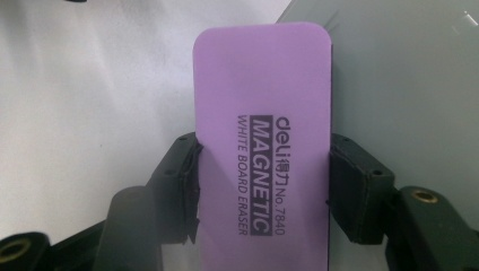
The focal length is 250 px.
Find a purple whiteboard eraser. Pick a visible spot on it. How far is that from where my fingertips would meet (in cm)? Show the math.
Where the fingertips would meet: pixel (258, 149), depth ~ 11.2 cm
Purple whiteboard eraser: pixel (263, 63), depth ~ 7.8 cm
Forward = object depth - fingertip depth = 7.8 - 11.2 = -3.4 cm
Right of the fingertips ~ -0.1 cm
Down from the fingertips ~ -2.9 cm
Distance = sqrt(forward**2 + right**2 + down**2) = sqrt((-3.4)**2 + (-0.1)**2 + (-2.9)**2) = 4.5 cm
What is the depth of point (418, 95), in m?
0.075
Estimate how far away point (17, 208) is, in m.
0.136
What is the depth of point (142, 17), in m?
0.200
